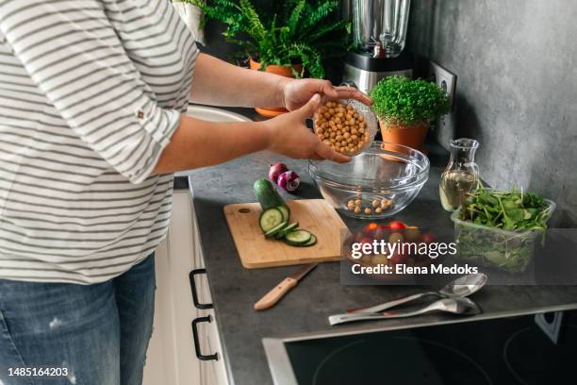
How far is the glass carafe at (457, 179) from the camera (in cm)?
133.3
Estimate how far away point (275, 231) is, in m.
1.231
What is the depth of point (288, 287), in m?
1.066
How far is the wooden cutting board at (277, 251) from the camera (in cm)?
124.8
